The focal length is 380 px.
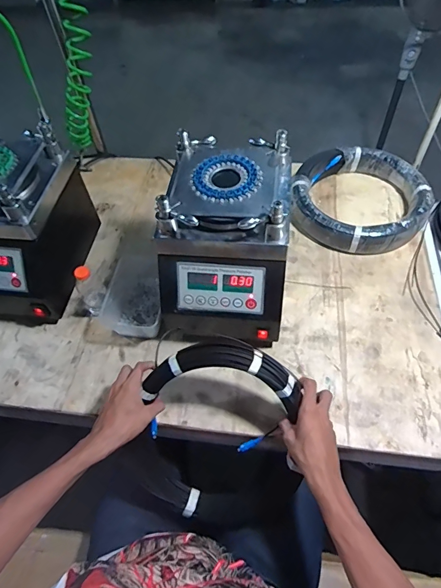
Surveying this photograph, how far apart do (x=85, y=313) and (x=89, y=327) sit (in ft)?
0.122

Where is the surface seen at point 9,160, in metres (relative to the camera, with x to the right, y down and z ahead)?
(-0.383, -0.242, 0.692)

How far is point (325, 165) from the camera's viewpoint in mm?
967

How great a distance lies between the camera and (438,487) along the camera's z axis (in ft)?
3.663

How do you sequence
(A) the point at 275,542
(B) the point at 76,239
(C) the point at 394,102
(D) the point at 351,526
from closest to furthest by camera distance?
(D) the point at 351,526, (A) the point at 275,542, (B) the point at 76,239, (C) the point at 394,102

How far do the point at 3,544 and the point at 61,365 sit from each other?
35.3 cm

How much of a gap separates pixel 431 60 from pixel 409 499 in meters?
1.685

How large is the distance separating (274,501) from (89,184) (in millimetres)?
936

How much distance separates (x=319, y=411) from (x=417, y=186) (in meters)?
0.620

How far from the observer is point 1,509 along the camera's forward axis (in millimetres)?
467

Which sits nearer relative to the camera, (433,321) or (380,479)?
(433,321)

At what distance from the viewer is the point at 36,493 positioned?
0.493 m

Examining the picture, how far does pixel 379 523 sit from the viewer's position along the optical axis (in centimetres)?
115.9

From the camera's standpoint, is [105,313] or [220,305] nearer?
[220,305]

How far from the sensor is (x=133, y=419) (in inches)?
23.16

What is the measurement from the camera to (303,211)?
87.6 cm

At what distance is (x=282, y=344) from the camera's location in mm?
753

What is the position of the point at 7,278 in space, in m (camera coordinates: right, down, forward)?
(-0.407, -0.029, 0.729)

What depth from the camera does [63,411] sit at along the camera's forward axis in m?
0.709

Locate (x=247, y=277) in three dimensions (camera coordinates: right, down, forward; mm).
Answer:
(46, -28, 651)

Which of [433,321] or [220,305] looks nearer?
[220,305]

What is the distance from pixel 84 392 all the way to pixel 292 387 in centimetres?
39.7

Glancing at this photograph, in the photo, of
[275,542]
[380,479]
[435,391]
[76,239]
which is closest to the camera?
[275,542]
